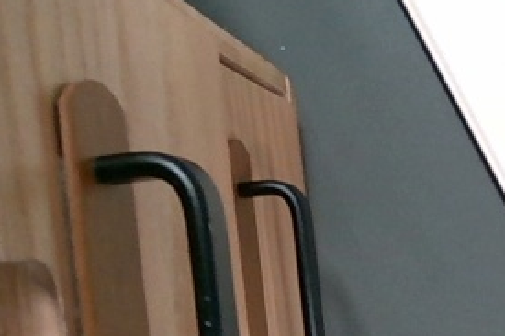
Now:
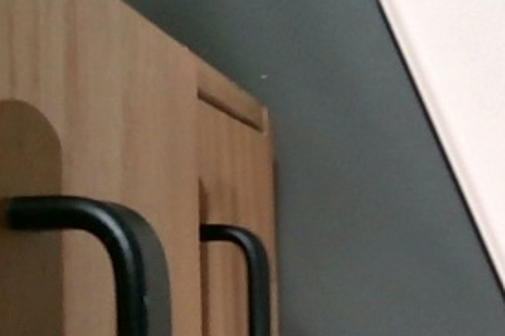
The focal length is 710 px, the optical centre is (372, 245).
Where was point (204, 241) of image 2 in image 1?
[246, 197]
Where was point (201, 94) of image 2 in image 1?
[232, 66]
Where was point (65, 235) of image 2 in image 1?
[134, 190]
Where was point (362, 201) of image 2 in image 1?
[382, 154]
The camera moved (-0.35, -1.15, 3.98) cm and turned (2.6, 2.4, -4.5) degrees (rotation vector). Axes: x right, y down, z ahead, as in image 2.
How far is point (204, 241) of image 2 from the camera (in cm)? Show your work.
Same point in image 1: (246, 197)
Lens distortion: small
Without the rotation = (246, 197) rotated by (-2.6, -2.4, 4.5) degrees = (218, 218)
Shift in y = 218 - 241 = -23 px
Pixels from centre = 218 - 245 = -27 px
Depth = (focal length × move down - pixels from centre × move ahead) / shift = (710 × (-1.15) - (-27) × 3.98) / (-23) = (-816.5 - (-107.46)) / (-23) = -709.04 / (-23) = 30.8 cm
